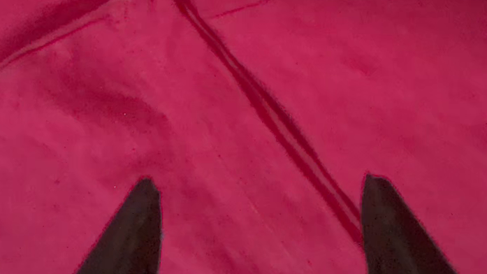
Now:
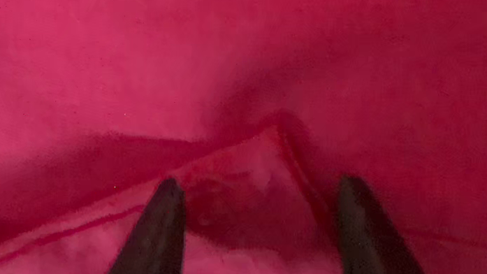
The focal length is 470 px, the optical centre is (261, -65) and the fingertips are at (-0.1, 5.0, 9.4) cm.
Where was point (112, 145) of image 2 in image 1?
[62, 6]
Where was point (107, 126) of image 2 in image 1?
out of view
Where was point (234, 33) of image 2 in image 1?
out of view
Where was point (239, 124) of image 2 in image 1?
out of view
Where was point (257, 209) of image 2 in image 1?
[148, 16]
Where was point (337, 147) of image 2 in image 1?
out of view
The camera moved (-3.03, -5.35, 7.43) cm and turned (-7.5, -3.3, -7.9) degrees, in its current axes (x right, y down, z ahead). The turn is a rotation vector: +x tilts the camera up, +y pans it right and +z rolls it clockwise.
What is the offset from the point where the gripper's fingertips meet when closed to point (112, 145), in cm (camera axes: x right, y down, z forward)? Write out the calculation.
Match in image 1: (62, 6)
Lens distortion: small
Without the rotation = (62, 6) rotated by (7.5, 3.3, 7.9) degrees = (91, -82)
Disparity in y = -82 − 145 = -227 px
Pixels from centre = -82 − (-65) = -17 px
Depth = (focal length × move down − pixels from centre × move ahead) ÷ disparity = (470 × (-5.35) − (-17) × 7.43) ÷ (-227) = (-2514.5 − (-126.31)) ÷ (-227) = -2388.19 ÷ (-227) = 10.5 cm
Right of the camera ≈ -3.3 cm
Down from the camera ≈ 4.4 cm
Offset = (right, down, depth) − fingertips = (-3.3, 4.4, 10.5) − (-0.1, 5.0, 9.4) = (-3.2, -0.6, 1.1) cm
Would closing now pinch that exact spot? maybe
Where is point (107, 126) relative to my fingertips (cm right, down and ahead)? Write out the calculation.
Match in image 1: out of view, so can't triangulate
Depth ≈ 11.0 cm
Right of the camera ≈ -3.6 cm
Down from the camera ≈ 4.2 cm
Offset = (right, down, depth) − fingertips = (-3.6, 4.2, 11.0) − (-0.1, 5.0, 9.4) = (-3.5, -0.8, 1.6) cm
Would closing now pinch that exact spot? no
